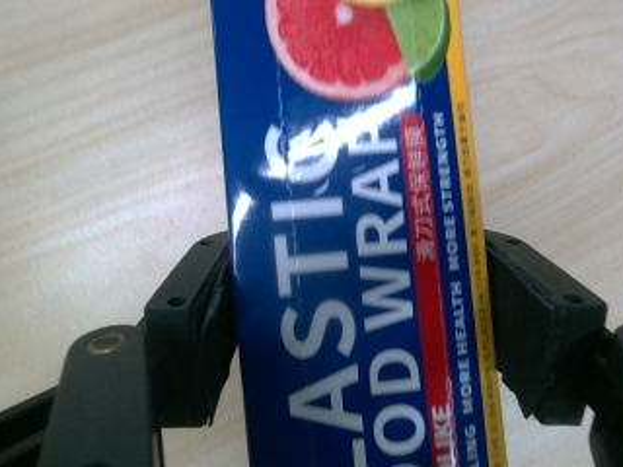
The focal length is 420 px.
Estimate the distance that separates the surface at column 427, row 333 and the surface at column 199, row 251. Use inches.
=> roughly 2 inches
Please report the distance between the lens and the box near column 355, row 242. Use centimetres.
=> roughly 8 centimetres
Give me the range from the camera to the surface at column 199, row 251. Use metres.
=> roughly 0.09 metres
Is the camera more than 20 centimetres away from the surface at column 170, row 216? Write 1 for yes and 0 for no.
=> 0
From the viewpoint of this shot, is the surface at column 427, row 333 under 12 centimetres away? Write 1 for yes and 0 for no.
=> 1
